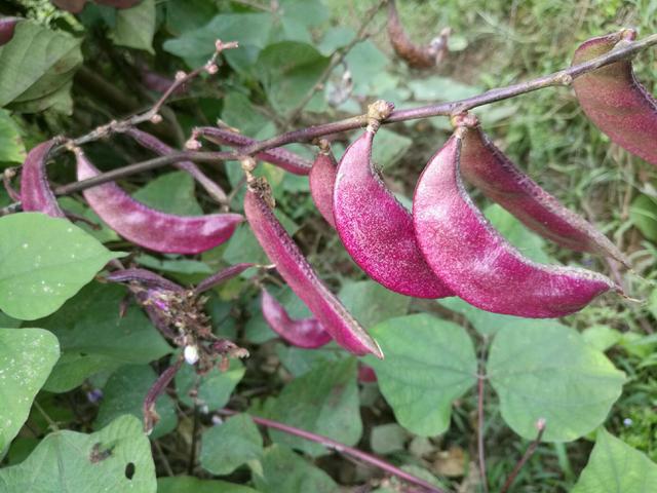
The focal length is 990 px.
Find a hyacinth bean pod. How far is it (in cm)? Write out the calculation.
Pixel: (489, 251)
Edges: (417, 189), (567, 314)
Apparent span = √((567 − 417)² + (314 − 189)²) = 195 px
Real span ≈ 6.9 cm
Depth = focal length × real span / apparent span = 990 × 6.9 / 195 = 35.0 cm
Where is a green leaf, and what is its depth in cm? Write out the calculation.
Pixel: (551, 381)
Edges: (490, 353), (610, 408)
Apparent span = √((610 − 490)² + (408 − 353)²) = 132 px
Real span ≈ 6.7 cm
Depth = focal length × real span / apparent span = 990 × 6.7 / 132 = 50.2 cm
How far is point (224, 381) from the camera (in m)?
0.493
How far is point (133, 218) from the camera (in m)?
0.436
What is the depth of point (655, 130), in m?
0.366
